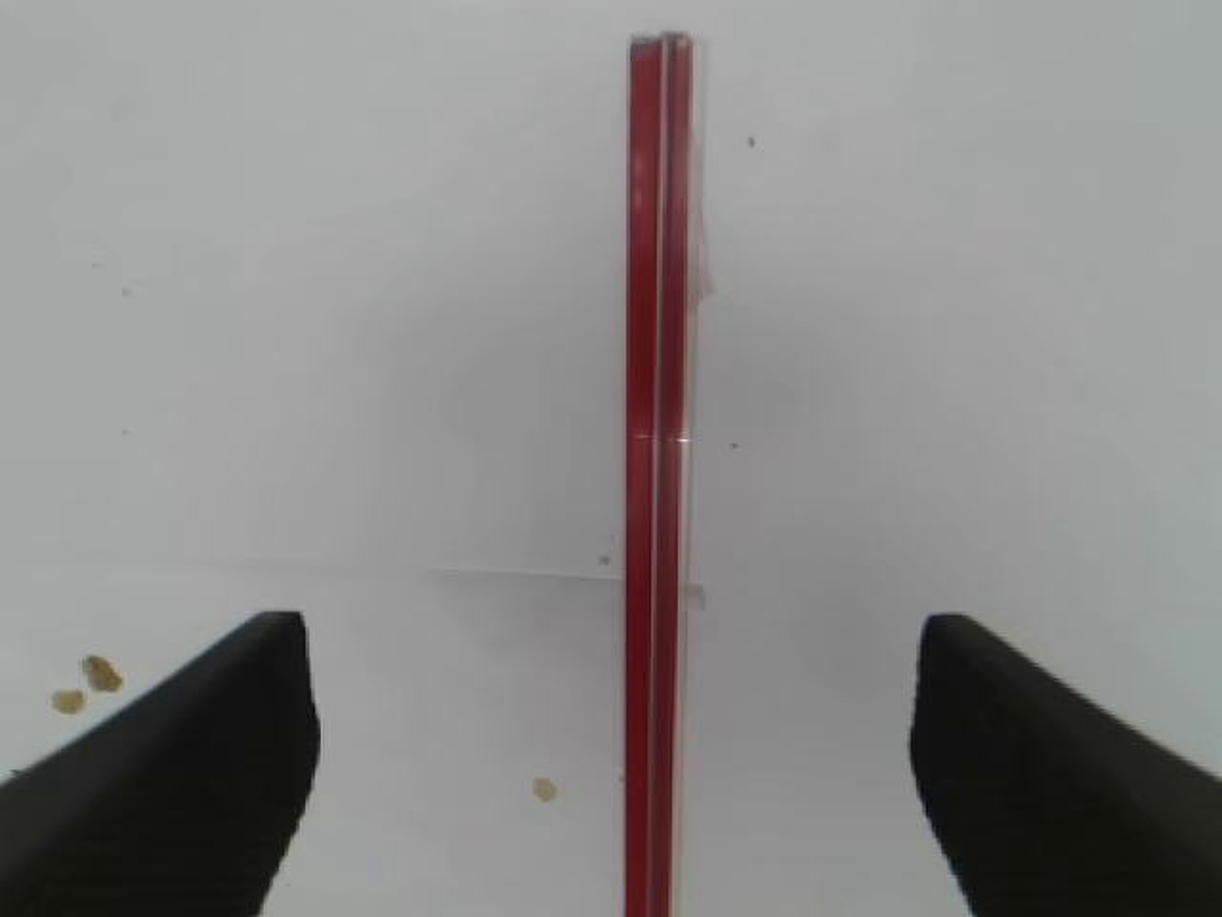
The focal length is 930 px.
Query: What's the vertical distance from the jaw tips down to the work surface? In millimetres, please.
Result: 66 mm
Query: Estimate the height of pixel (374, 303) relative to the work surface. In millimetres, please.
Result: 0 mm
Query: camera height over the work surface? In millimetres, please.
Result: 168 mm
